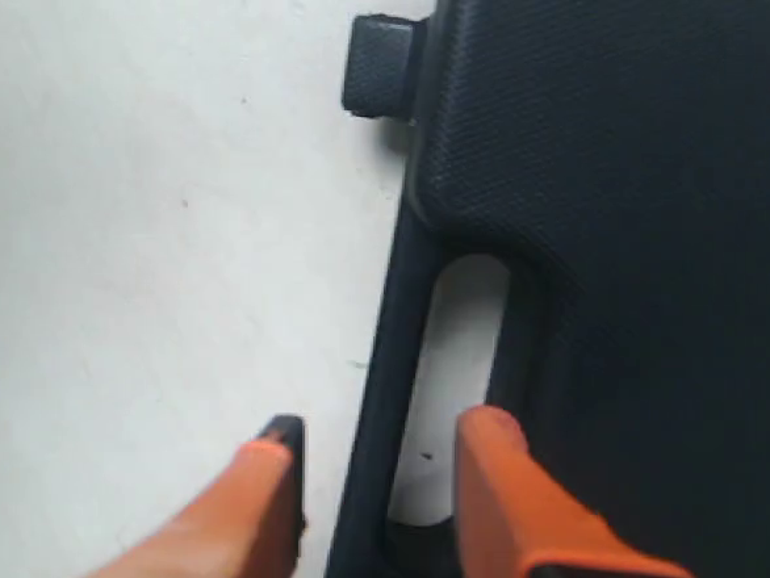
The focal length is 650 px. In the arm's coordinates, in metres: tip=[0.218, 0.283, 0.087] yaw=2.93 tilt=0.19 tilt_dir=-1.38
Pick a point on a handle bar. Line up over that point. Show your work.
Handle bar: at (384, 342)
Where the gripper would land: (393, 381)
Error right in the image: about -0.003 m
Error up in the image: about 0.010 m
Image right, in the arm's axes = (cos(yaw), sin(yaw)) = (cos(2.93), sin(2.93)) = (-0.978, 0.210)
Image up, in the arm's axes = (-sin(yaw), cos(yaw)) = (-0.210, -0.978)
Move = error right * image right + error up * image up = -0.003 * (-0.978, 0.210) + 0.010 * (-0.210, -0.978) = (0.001, -0.010) m
Target = tip + move = (0.218, 0.283) + (0.001, -0.010) = (0.219, 0.273) m
Distance to move = sqrt(0.001^2 + (-0.010)^2) = 0.010 m
Lined up before the move (within 0.02 m)? 0.010 < 0.02, so yes
